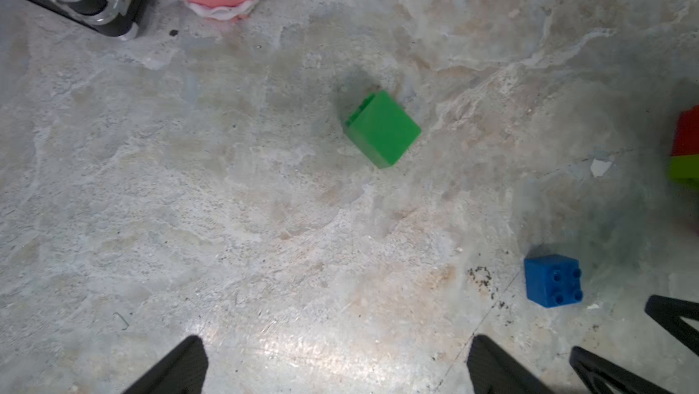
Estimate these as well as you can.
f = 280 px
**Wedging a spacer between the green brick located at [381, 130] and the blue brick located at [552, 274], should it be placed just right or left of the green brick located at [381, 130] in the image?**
right

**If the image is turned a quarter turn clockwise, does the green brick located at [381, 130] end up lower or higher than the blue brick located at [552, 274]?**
higher

